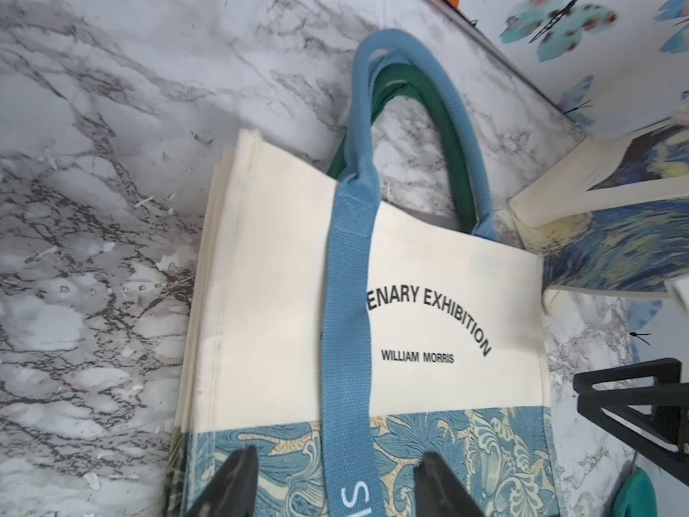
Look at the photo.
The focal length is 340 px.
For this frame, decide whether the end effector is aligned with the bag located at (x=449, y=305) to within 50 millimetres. no
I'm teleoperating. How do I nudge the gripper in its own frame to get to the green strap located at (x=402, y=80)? right 6.5 centimetres, then up 9.6 centimetres, then forward 28.5 centimetres
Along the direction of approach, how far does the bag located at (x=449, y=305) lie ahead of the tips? 17.0 centimetres
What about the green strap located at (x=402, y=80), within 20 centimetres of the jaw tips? no
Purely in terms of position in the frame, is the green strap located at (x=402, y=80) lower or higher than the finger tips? higher
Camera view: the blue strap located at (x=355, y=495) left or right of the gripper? right
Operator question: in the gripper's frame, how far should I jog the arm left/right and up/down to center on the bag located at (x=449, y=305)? right 9.5 centimetres, then down 5.8 centimetres
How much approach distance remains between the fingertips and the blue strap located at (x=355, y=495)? 5.9 centimetres
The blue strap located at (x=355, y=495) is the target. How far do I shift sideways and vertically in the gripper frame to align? right 1.4 centimetres, then down 11.0 centimetres
